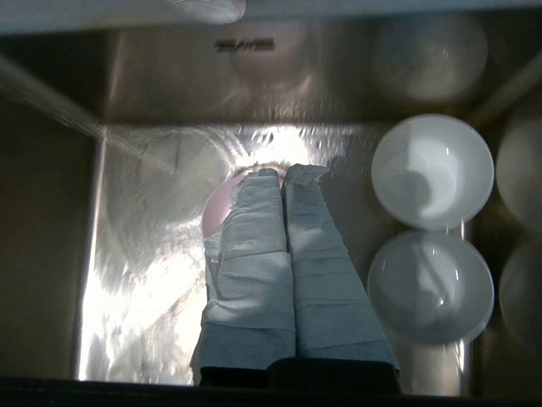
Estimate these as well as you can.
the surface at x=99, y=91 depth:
399 mm.
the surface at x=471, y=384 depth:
401 mm.
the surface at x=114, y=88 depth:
392 mm.
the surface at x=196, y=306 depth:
449 mm.
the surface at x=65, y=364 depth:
440 mm.
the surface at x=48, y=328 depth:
414 mm.
